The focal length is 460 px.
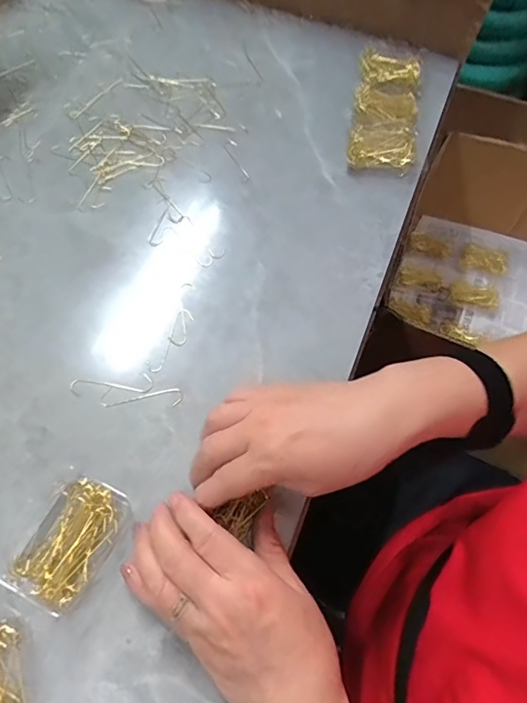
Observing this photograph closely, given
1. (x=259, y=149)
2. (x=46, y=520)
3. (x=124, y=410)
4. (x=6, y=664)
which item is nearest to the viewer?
(x=6, y=664)

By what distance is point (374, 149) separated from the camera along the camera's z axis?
0.479 m

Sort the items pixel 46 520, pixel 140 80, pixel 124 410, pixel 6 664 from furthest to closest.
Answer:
1. pixel 140 80
2. pixel 124 410
3. pixel 46 520
4. pixel 6 664

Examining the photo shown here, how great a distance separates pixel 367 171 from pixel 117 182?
0.259 m

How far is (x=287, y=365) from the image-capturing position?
0.376 m

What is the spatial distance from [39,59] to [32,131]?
0.452ft

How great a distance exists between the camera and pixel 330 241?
441mm

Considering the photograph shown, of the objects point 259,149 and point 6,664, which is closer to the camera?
point 6,664

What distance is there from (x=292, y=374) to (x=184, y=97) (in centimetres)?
37.6

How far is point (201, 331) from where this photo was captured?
1.274 feet

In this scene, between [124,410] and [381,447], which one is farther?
[124,410]

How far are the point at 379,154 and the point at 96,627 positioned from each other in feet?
1.569

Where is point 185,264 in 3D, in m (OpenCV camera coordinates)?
(-0.070, -0.079, 0.415)

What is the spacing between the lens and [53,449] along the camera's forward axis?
1.113 ft

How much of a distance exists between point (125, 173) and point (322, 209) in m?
0.206

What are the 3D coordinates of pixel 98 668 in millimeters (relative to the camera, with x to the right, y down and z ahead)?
(-101, 193, 281)

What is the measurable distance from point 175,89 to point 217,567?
52.2 centimetres

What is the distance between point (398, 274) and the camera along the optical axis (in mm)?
740

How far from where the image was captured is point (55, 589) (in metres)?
0.288

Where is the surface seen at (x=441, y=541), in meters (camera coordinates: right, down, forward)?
(0.144, 0.155, 0.374)

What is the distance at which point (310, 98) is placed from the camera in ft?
1.766

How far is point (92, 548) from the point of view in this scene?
0.301 meters

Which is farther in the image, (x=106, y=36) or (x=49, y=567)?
(x=106, y=36)
